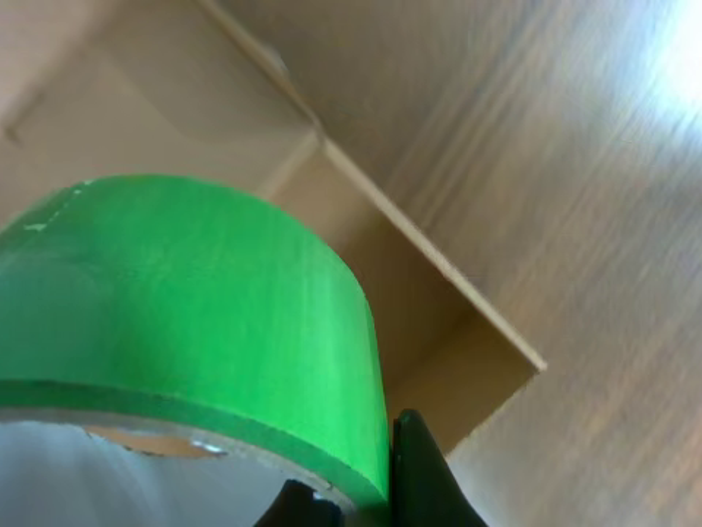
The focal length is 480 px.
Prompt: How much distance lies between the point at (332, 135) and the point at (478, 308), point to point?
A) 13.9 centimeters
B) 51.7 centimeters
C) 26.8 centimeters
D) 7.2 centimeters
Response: A

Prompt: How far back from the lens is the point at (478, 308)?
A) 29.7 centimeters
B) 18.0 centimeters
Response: A

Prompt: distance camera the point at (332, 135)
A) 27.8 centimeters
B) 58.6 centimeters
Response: A

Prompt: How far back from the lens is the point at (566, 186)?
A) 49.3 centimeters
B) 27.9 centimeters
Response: B

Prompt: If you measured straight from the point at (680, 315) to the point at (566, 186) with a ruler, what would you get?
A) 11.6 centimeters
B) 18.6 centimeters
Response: A

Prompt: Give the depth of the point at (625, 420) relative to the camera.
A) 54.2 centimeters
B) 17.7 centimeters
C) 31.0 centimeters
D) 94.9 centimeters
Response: C

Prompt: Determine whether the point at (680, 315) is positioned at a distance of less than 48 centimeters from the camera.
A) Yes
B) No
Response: A

